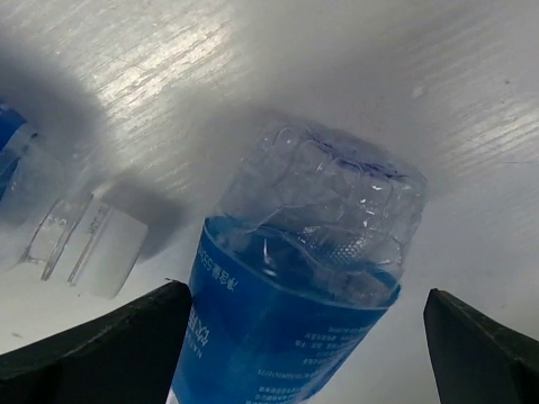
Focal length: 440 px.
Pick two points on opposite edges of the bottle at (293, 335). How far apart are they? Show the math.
Physical size ≈ 5.7 cm
Endpoints: (193, 306), (351, 352)
Size in the image = √((351 - 193)² + (352 - 306)²) = 165 px
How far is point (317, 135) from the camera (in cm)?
16.5
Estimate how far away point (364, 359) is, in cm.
21.5
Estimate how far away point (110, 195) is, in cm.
16.7
